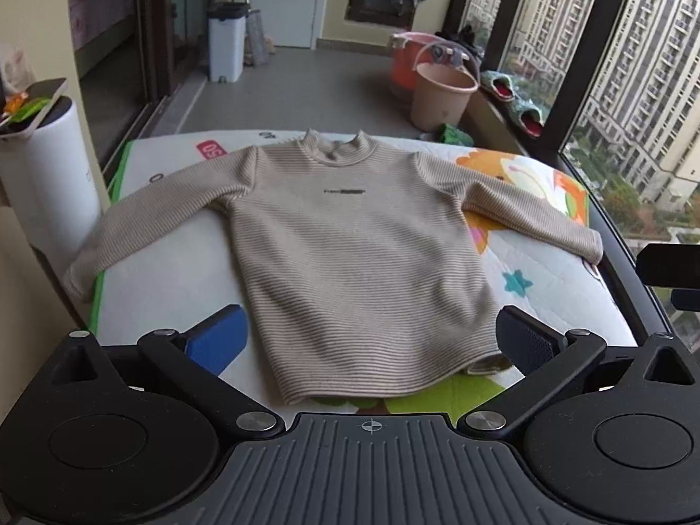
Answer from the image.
Input: Which direction, right or left, is a sideways-moving arm going if it passes over the red tag at (x=207, y=148) before the white cylinder at (x=46, y=174)?
Output: Left
Input: To centre the red tag at (x=207, y=148) in the shot, which way should the camera pan, right or left?
Output: Left
Input: Would `dist(the white cylinder at (x=46, y=174)) > dist(the red tag at (x=207, y=148))` evaluate to true, with dist measured from the camera?
Output: No
Input: When painting this scene from back to front, would the red tag at (x=207, y=148) be painted before the white cylinder at (x=46, y=174)?
Output: Yes
